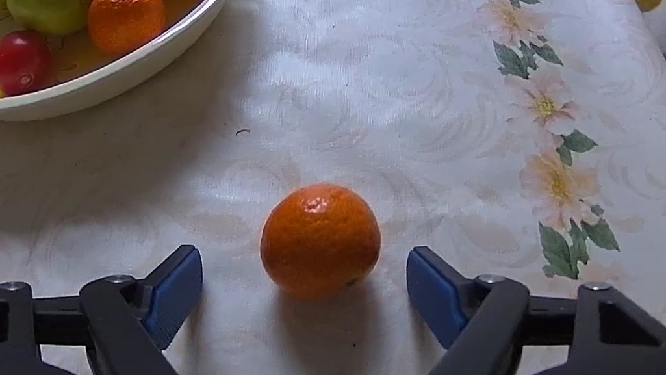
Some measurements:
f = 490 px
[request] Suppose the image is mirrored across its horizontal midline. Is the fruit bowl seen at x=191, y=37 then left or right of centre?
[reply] left
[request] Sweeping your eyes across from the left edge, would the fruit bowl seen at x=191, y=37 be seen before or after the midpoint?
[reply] before
